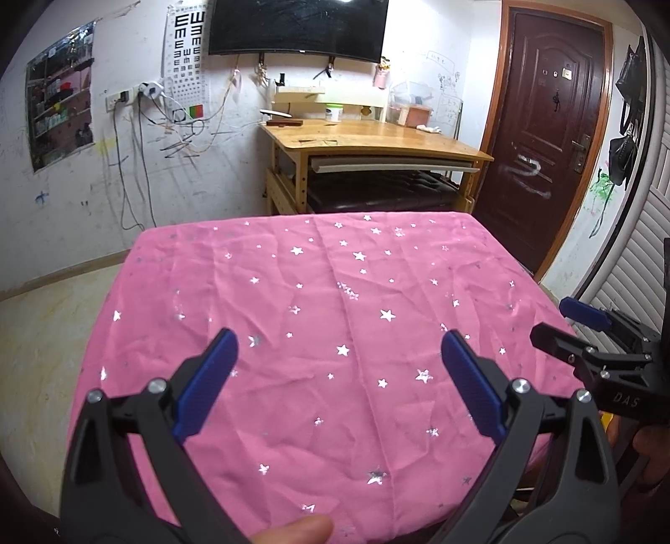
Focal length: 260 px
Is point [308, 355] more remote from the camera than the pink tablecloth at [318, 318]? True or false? False.
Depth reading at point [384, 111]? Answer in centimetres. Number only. 142.7
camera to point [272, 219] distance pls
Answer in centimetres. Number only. 36.7
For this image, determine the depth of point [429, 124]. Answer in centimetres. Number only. 155.7
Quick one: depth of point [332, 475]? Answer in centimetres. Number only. 12.8
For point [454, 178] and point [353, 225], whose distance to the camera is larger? point [454, 178]
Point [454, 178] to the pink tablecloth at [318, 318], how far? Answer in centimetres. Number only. 212.7
